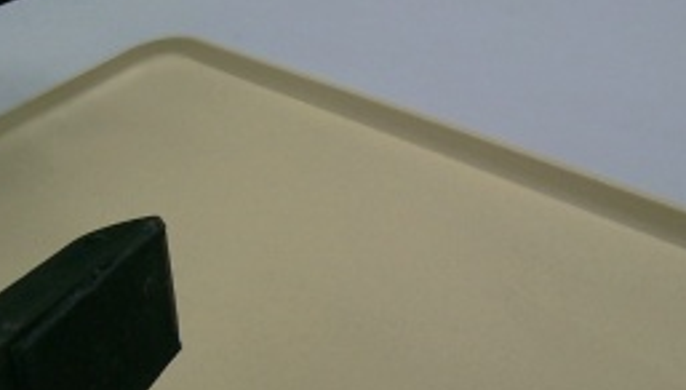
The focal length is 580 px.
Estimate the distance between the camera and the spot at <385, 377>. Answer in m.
0.19
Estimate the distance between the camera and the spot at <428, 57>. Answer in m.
0.35
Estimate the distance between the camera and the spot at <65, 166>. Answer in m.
0.32
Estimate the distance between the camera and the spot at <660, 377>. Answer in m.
0.17
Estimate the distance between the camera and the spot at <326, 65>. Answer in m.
0.36
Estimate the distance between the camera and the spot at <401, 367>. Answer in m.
0.19
